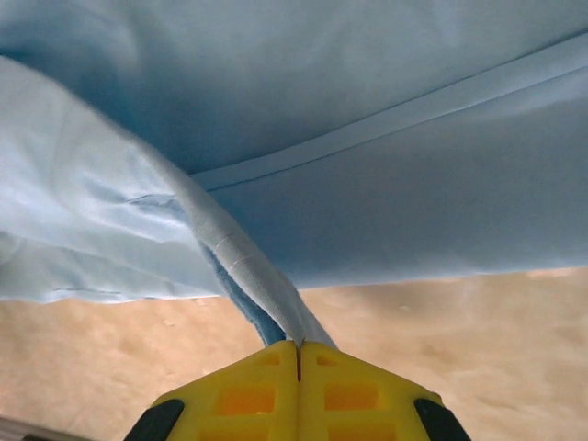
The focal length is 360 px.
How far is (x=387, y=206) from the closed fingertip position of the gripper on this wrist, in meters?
0.11

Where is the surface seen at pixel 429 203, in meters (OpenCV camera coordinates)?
(0.066, -0.010, 0.177)

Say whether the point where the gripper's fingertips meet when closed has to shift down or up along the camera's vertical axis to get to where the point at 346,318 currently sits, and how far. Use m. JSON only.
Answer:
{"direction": "down", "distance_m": 0.024}

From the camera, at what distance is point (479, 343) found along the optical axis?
0.655 feet

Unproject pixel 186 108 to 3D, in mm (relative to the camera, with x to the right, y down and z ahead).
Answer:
(-63, -67, 209)

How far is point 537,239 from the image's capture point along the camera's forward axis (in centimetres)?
16.6

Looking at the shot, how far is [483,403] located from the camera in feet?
0.70

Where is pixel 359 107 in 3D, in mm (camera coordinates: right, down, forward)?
(32, -56, 174)

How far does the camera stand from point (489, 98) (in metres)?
0.15

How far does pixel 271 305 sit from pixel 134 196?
5.39 inches

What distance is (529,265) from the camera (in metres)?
0.17

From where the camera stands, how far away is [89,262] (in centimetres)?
28.2

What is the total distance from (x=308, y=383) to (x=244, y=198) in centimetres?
15.3

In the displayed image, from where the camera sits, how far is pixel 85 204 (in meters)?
0.23

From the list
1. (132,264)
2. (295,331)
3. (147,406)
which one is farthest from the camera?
(147,406)

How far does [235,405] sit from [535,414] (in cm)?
21.2

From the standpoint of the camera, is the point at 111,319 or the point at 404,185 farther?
the point at 111,319

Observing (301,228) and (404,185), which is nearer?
(404,185)

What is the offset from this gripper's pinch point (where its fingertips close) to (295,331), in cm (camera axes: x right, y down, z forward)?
(0.0, -0.2, 1.9)

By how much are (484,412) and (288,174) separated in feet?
0.61

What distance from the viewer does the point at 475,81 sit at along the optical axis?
15.0 centimetres

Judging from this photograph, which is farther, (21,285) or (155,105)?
(21,285)

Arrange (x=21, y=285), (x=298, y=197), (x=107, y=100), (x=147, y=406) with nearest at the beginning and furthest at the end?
(x=298, y=197)
(x=107, y=100)
(x=21, y=285)
(x=147, y=406)

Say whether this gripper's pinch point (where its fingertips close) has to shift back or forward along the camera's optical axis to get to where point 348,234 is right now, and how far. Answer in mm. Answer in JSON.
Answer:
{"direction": "forward", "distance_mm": 102}

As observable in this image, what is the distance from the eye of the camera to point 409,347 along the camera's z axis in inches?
8.64

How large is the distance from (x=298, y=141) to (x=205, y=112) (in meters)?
0.06

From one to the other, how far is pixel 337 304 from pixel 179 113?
0.15m
